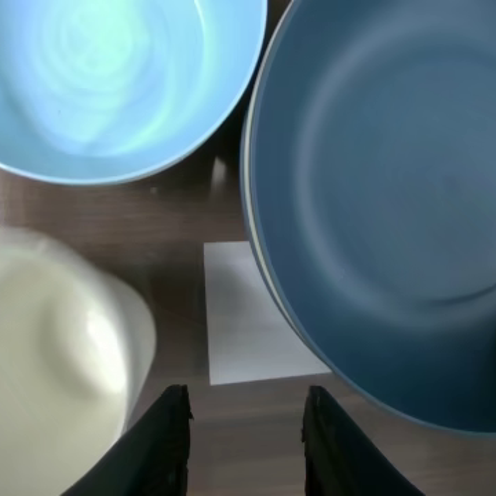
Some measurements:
gripper move toward the light blue bowl near column 79, row 88:
2.8 inches left, 2.0 inches up, 4.9 inches forward
